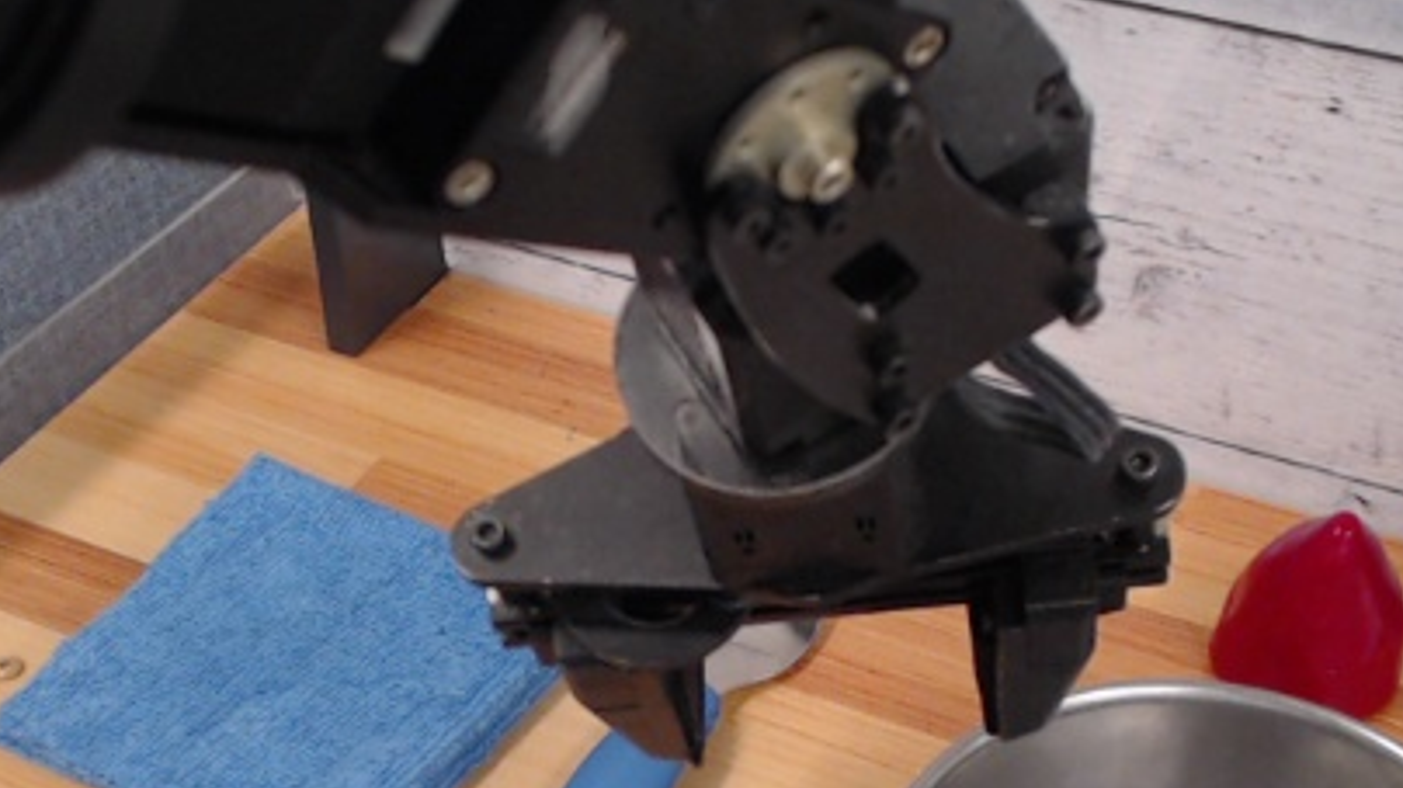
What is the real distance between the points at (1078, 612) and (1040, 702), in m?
0.03
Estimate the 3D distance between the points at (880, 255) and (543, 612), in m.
0.11
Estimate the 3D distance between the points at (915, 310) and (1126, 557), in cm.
9.9
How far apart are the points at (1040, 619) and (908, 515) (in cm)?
3.6
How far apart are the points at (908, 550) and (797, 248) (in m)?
0.09
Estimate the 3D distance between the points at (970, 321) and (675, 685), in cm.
11.7
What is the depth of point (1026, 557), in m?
0.30
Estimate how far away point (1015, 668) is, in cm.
31.7
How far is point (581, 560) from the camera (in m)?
0.30
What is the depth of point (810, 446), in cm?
24.8
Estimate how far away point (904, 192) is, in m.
0.20
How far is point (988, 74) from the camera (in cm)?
22.3
